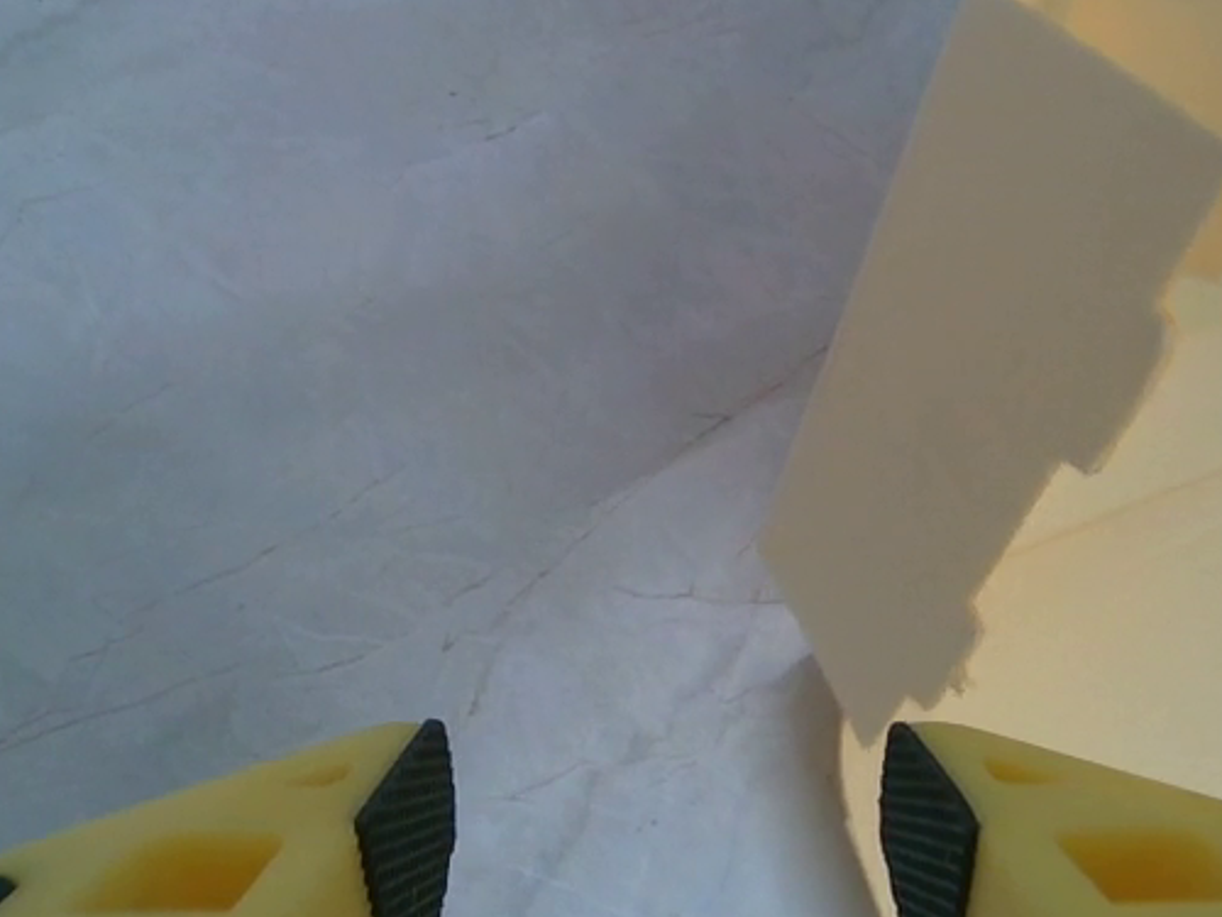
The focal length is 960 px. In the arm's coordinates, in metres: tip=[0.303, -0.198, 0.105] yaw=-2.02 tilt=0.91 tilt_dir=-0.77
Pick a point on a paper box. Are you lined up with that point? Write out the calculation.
Paper box: pixel (1164, 218)
Where the gripper would land, going straight down: (476, 789)
Offset right in the picture ≈ 0.035 m
Offset up in the picture ≈ 0.048 m
Picture right, in the arm's axes = (cos(yaw), sin(yaw)) = (cos(-2.02), sin(-2.02)) = (-0.434, -0.901)
Picture up, in the arm's axes = (-sin(yaw), cos(yaw)) = (0.901, -0.434)
Move = offset right * picture right + offset up * picture up = 0.035 * (-0.434, -0.901) + 0.048 * (0.901, -0.434) = (0.028, -0.052) m
Target = tip + move = (0.303, -0.198) + (0.028, -0.052) = (0.331, -0.250) m
Distance to move = sqrt(0.028^2 + (-0.052)^2) = 0.059 m
Lined up (within 0.02 m)? 0.059 >= 0.02, so no
